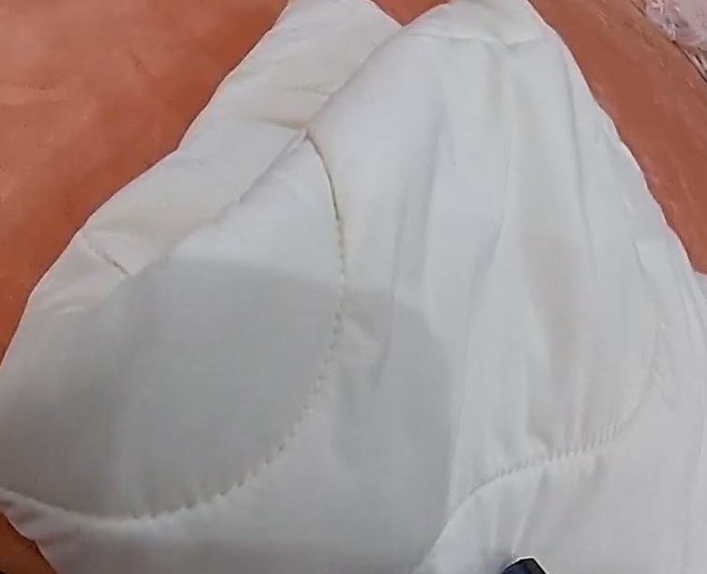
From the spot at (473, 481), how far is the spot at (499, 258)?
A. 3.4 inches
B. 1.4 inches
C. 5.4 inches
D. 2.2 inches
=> D.
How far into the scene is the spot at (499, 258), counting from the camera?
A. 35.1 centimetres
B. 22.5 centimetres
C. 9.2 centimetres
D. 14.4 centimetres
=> D.
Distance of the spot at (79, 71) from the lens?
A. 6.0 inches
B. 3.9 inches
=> A.
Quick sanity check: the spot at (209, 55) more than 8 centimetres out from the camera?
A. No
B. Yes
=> B.
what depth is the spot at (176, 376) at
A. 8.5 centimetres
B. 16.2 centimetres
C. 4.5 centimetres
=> A.
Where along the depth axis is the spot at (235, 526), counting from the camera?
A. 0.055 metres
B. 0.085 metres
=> B.
